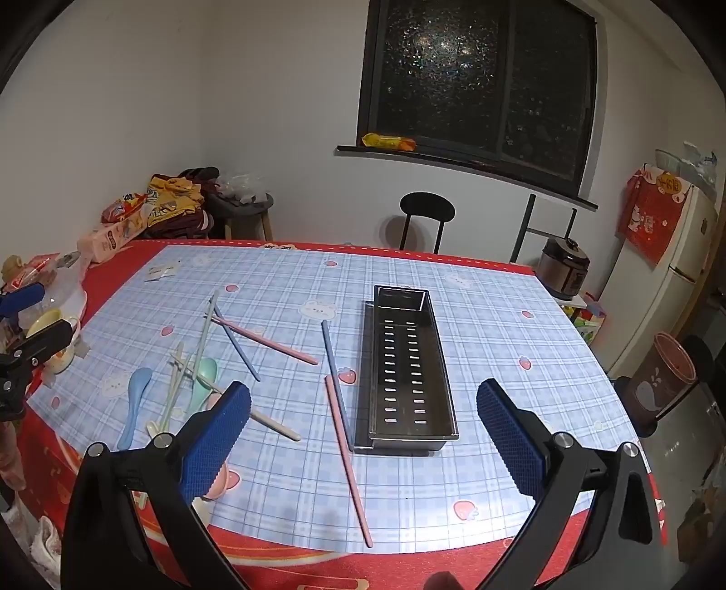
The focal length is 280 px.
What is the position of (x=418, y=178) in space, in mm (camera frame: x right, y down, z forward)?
(275, -605, 1256)

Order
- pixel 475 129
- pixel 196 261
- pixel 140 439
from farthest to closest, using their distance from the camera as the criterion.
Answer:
pixel 475 129, pixel 196 261, pixel 140 439

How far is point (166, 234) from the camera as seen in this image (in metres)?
0.777

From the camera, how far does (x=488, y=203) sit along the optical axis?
4.281 feet

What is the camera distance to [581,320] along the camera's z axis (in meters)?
1.311

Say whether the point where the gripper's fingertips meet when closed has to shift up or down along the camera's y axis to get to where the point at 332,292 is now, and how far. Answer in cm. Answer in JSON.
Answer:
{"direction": "up", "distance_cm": 5.5}

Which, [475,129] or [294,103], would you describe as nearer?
[294,103]

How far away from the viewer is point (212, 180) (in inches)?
41.71

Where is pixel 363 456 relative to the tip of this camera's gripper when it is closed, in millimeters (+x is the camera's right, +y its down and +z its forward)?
(1, 137, 149)

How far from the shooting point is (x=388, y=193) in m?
1.307

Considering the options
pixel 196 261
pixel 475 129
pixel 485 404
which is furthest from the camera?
pixel 475 129

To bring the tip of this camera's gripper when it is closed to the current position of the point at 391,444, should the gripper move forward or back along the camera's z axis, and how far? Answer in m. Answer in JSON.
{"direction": "forward", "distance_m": 0.142}

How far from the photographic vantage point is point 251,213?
110.8 centimetres

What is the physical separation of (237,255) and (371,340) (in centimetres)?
41.0

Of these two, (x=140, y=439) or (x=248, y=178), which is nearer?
(x=140, y=439)

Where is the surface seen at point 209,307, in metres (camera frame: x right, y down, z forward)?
(-0.283, 0.010, 0.463)

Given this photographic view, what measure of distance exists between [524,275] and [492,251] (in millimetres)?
880

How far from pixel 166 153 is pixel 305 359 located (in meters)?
1.216

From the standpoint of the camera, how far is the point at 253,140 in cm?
114.3

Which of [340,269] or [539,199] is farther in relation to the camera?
[539,199]

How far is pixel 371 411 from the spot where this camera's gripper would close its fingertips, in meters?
0.177

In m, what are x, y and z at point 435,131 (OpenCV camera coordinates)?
(0.377, -0.871, 1.208)

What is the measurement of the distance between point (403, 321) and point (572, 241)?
4.233 ft

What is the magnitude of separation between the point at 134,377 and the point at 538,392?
0.607 metres

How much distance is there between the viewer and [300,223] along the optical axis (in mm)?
1395

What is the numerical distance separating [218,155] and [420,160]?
1029 millimetres

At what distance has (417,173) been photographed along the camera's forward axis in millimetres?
1242
